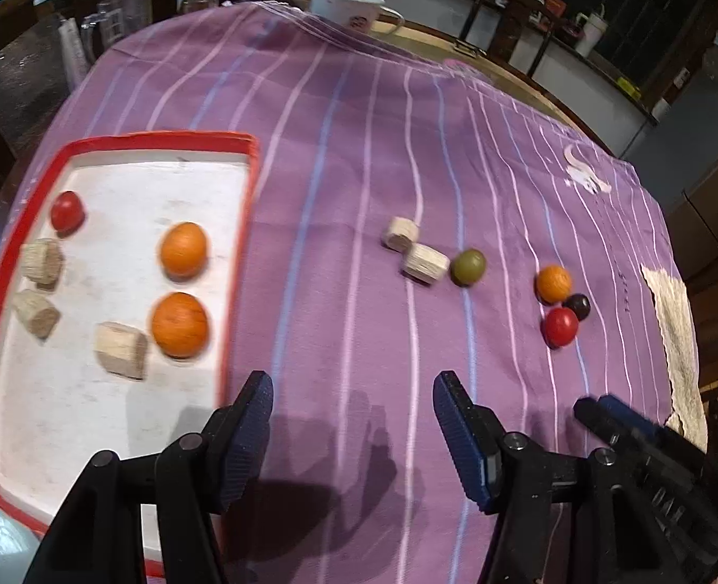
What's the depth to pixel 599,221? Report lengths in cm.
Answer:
33.3 centimeters
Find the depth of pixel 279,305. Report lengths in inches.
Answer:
7.7 inches
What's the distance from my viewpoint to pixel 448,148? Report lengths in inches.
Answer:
12.5 inches
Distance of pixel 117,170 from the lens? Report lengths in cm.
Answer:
21.2 centimeters
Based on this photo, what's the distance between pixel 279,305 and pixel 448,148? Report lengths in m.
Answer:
0.252 meters
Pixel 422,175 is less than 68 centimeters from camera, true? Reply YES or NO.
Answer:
YES
